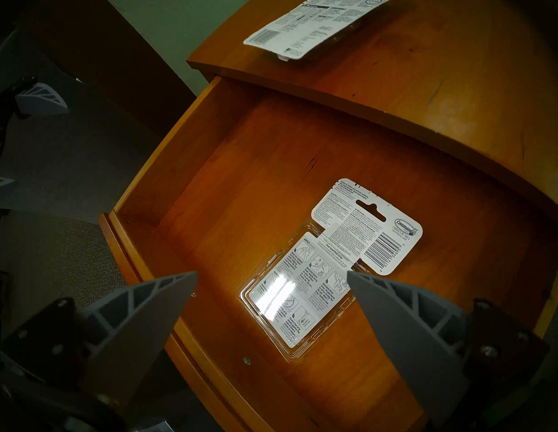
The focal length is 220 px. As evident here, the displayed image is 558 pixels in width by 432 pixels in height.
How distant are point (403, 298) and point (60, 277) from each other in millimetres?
2029

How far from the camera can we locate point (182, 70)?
2.006 feet

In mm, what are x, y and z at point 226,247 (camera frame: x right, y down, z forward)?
(-69, 43, 291)

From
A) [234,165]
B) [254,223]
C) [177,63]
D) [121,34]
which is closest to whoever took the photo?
[254,223]

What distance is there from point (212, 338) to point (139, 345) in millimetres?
154

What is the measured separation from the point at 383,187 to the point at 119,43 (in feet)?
2.250

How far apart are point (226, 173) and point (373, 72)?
0.233 m

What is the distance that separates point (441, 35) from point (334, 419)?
387mm

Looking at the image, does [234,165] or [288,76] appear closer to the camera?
[288,76]

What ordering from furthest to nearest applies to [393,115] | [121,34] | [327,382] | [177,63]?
1. [177,63]
2. [121,34]
3. [327,382]
4. [393,115]

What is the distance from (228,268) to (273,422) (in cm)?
17.4

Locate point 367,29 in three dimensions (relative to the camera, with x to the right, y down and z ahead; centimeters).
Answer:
(9.2, -19.3, 19.7)

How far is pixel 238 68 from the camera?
246mm

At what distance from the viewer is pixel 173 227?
33.7cm

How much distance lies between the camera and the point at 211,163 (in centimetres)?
35.1

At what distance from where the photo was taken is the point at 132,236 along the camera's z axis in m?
0.264

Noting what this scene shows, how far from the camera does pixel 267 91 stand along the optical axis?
0.360 meters

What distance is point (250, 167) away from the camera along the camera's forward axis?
12.65 inches

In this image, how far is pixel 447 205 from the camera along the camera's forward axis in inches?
8.42

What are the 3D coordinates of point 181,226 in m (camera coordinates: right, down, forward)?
(-0.151, 0.016, 0.332)

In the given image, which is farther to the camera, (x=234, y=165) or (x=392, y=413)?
(x=234, y=165)

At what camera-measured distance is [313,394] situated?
200 millimetres

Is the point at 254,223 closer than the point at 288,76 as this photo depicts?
No
